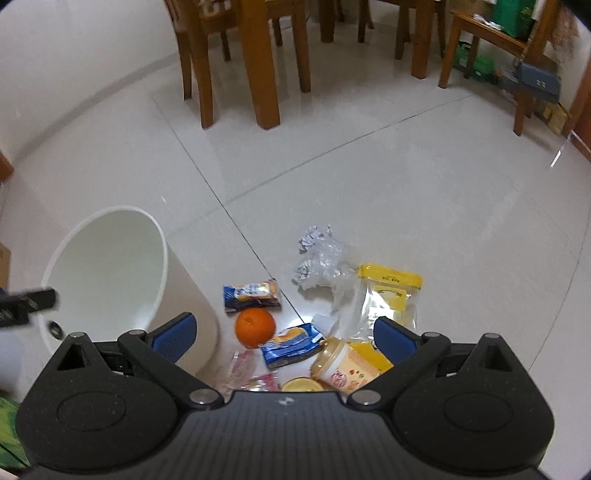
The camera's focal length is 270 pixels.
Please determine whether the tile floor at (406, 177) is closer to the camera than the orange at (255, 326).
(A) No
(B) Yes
(A)
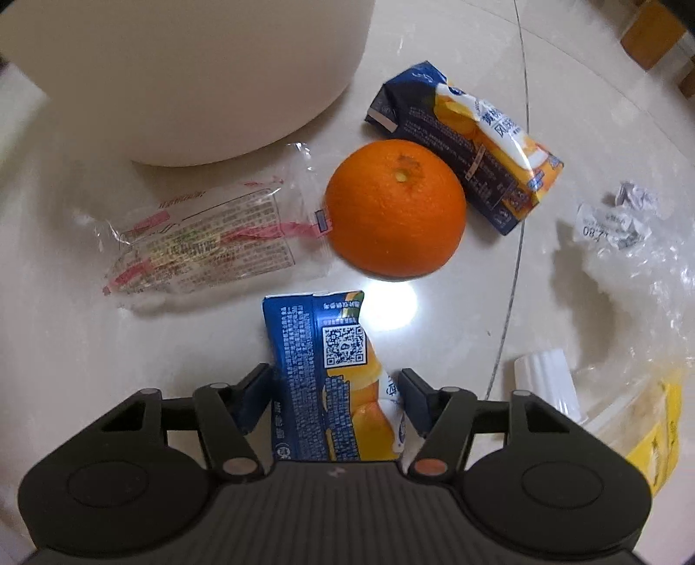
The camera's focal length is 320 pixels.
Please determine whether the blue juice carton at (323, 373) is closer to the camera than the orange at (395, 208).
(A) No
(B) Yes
(B)
